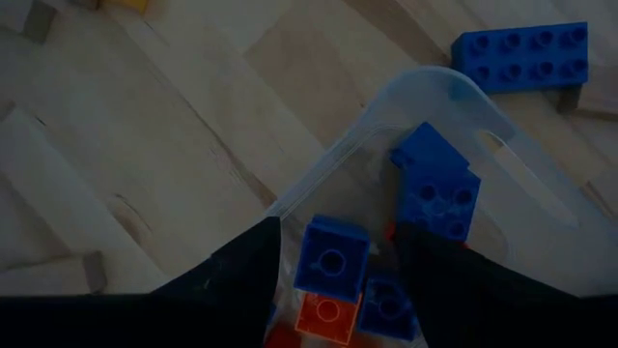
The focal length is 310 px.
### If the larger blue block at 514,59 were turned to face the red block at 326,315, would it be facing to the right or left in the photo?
Left

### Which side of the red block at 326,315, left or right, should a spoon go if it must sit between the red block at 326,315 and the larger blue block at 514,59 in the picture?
Right

